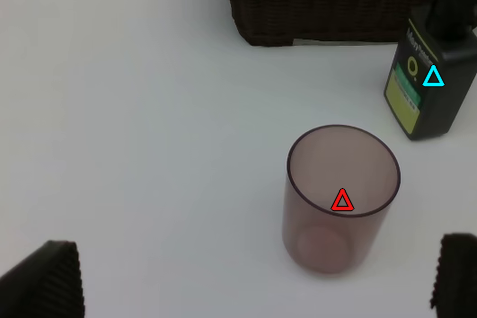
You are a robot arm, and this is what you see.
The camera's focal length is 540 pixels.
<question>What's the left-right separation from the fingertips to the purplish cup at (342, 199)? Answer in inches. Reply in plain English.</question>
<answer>Roughly 2.7 in right.</answer>
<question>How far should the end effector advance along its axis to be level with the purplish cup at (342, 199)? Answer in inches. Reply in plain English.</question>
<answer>9.4 in ahead.</answer>
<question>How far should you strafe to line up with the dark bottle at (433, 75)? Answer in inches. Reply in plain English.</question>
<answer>My estimate is 5.4 in right.</answer>
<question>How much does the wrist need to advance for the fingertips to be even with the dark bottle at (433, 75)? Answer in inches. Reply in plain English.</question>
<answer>11.1 in along the approach axis.</answer>
